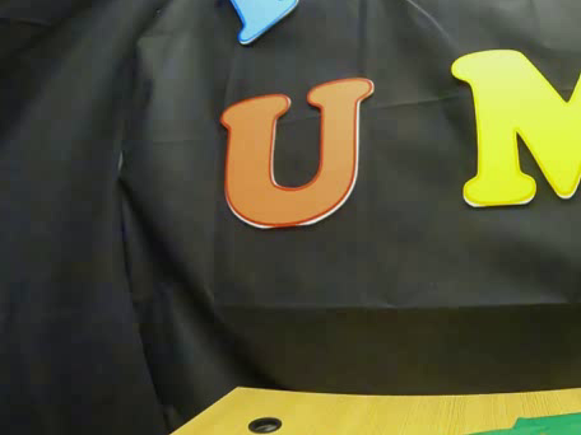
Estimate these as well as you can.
[request] Give me the range from the camera to pixel (162,237). Give it in centimetres. Round it. Reply in plain English.
[reply] About 78 centimeters.
[request] Kindly provide the distance between pixel (162,237) and pixel (507,425). Give it in centimetres. Round it. Reply in plain English.
[reply] Just about 70 centimeters.
[request] I want to know how far pixel (539,93) is from the camera. Give it in centimetres. Round it. Reply in plain English.
[reply] It's roughly 51 centimeters from the lens.
[request] closer one? pixel (507,425) / pixel (179,181)
Reply in plain English.
[reply] Looks like pixel (507,425).
[request] What's the depth of pixel (412,312) in this frame? Give it in centimetres. Round it. Reply in plain English.
[reply] Somewhere near 56 centimeters.
